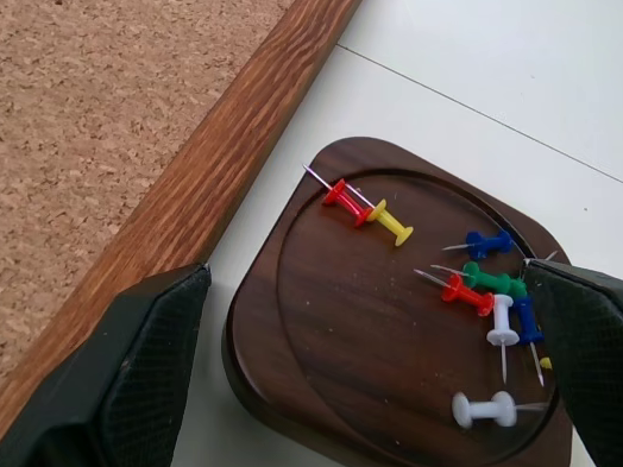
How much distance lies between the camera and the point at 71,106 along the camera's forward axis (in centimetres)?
12.0

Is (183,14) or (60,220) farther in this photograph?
(183,14)

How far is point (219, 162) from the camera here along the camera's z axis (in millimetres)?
121

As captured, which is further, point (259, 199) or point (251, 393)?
point (259, 199)

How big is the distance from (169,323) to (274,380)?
3.4cm

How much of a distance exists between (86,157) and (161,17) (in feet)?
0.20

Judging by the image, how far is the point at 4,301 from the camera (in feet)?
0.30

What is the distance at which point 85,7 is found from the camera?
0.453 feet

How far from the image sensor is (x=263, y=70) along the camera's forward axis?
0.14 m

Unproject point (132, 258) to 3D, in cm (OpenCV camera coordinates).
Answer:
(-3.9, 0.5, 10.2)

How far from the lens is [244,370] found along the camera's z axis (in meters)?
0.10

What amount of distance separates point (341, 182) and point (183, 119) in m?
0.05

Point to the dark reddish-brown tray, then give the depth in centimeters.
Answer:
(337, 341), 11.1 centimeters

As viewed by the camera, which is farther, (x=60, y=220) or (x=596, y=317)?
(x=60, y=220)

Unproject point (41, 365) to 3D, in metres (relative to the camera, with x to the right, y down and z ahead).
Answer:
(-0.051, 0.025, 0.087)

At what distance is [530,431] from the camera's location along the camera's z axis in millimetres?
113

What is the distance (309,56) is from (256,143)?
0.144ft

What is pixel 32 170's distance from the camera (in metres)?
0.11
